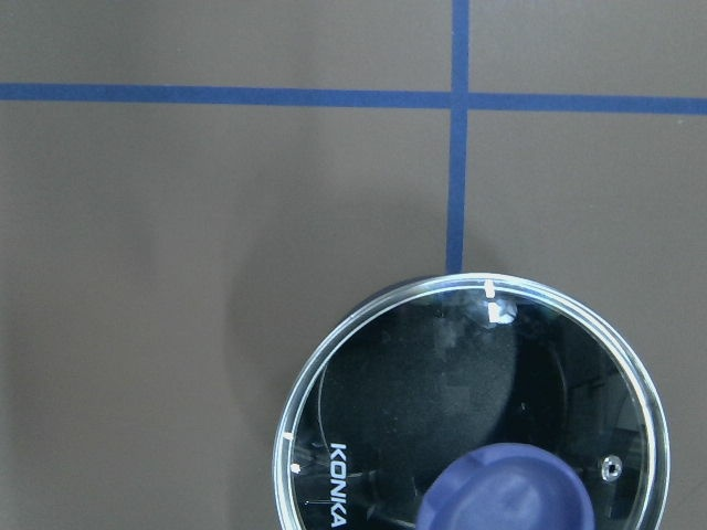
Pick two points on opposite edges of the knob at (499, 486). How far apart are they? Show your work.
Physical size ≈ 5.4 cm
Endpoints: (431, 486), (584, 486)
Size in the image = 584 - 431 = 153 px
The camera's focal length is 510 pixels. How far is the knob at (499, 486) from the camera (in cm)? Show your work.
Depth = focal length × physical size / size in the image = 510 × 5.4 / 153 = 18.0 cm
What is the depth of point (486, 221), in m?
0.309
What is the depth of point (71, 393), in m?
0.313
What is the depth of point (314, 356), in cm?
22.5
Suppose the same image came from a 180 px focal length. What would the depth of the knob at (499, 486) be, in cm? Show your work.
Depth = focal length × physical size / size in the image = 180 × 5.4 / 153 = 6.4 cm
